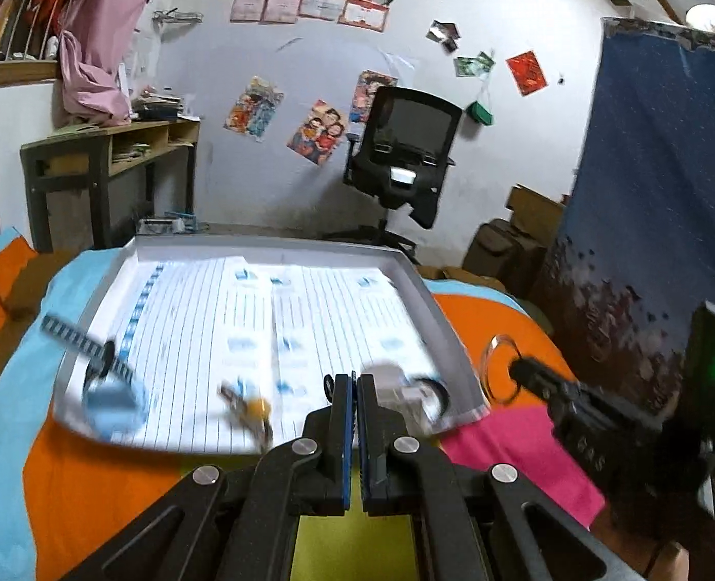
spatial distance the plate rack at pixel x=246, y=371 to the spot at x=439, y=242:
plate rack not visible
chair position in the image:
x=403, y=155
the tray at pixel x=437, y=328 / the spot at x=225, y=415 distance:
22 cm
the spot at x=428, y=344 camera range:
32 cm
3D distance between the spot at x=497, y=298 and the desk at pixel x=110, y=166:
108 cm
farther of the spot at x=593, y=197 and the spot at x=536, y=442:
the spot at x=593, y=197
